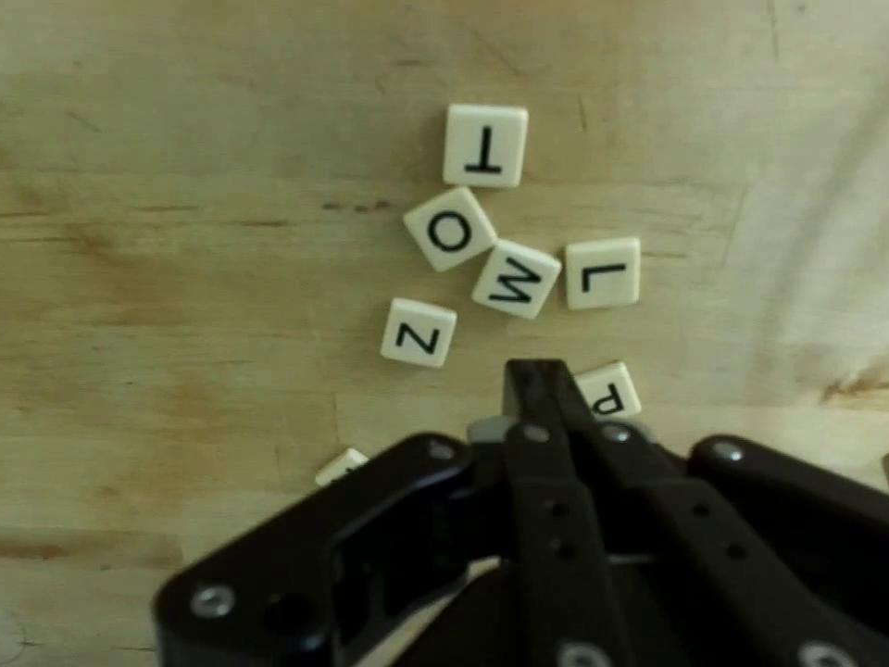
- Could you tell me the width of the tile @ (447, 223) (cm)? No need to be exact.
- 2 cm.
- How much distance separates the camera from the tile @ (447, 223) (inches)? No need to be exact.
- 7 in.
